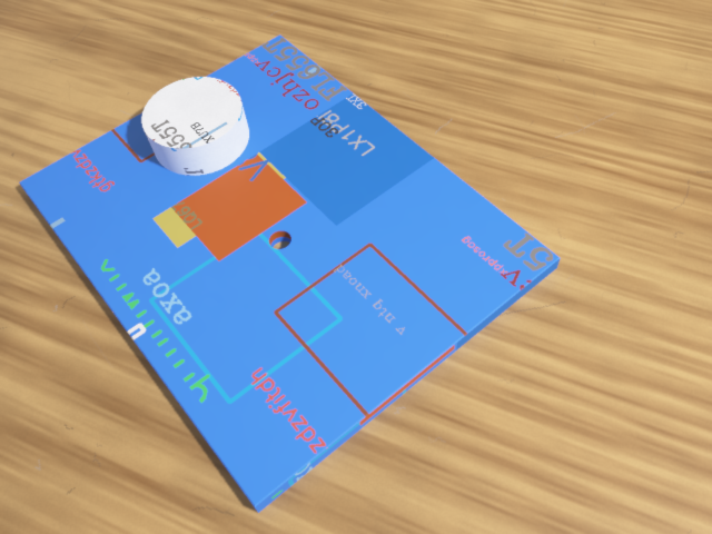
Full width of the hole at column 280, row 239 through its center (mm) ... 10 millimetres
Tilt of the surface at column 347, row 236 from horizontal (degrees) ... 0°
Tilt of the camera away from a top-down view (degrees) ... 34°
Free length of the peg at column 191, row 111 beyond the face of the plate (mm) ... 19 millimetres
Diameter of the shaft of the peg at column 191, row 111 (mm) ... 49 millimetres
